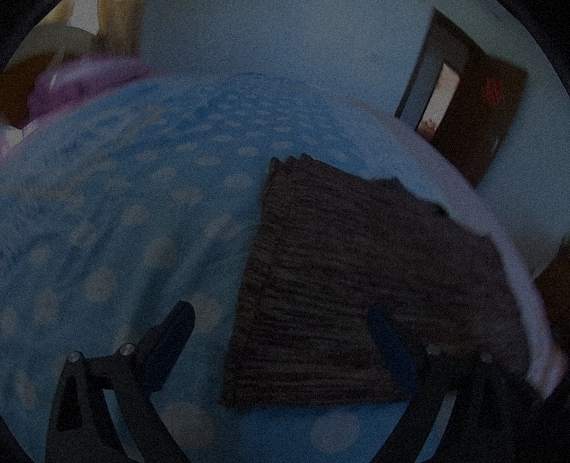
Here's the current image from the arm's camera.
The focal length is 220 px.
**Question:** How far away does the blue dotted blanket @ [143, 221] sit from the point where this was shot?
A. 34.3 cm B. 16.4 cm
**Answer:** B. 16.4 cm

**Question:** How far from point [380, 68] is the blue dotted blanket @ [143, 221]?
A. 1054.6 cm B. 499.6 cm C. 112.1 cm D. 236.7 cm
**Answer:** D. 236.7 cm

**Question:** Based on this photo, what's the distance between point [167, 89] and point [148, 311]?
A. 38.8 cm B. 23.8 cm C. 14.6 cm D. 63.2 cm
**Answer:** D. 63.2 cm

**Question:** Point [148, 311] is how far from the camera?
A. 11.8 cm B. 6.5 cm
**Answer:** A. 11.8 cm

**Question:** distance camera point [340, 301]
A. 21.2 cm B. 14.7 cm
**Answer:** B. 14.7 cm

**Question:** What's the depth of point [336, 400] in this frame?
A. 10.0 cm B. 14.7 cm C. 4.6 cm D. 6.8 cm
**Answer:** A. 10.0 cm

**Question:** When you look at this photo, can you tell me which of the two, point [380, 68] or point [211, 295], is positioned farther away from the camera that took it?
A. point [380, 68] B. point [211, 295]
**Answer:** A. point [380, 68]

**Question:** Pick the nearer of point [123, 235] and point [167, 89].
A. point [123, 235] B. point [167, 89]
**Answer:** A. point [123, 235]

